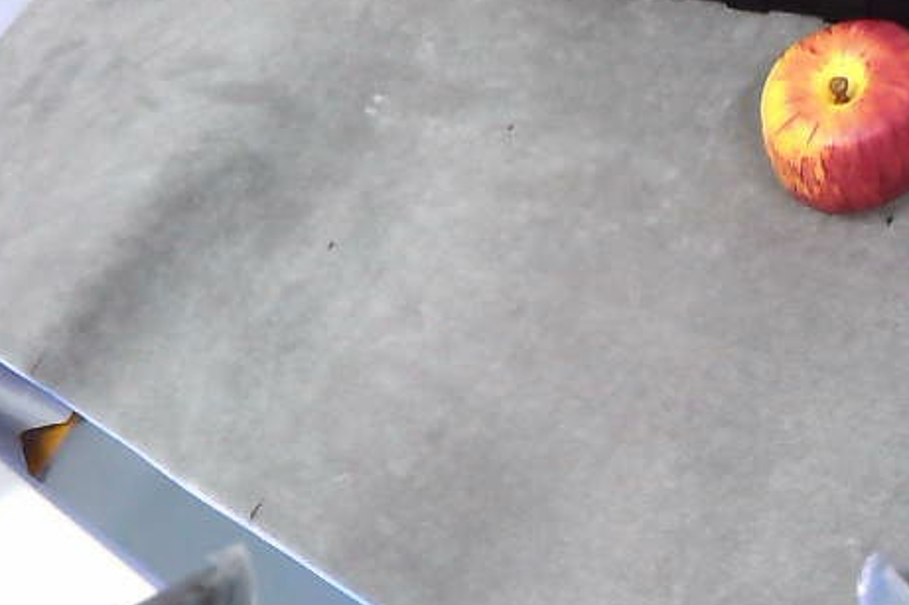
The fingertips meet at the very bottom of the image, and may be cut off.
### sideways + vertical offset from gripper axis to the apple near (852, 95)
I need it in cm. Round it. Positive means right and down.
[11, -6]

### how far do the fingers have to go forward to get to the apple near (852, 95)
I need it in cm. Round it.
25

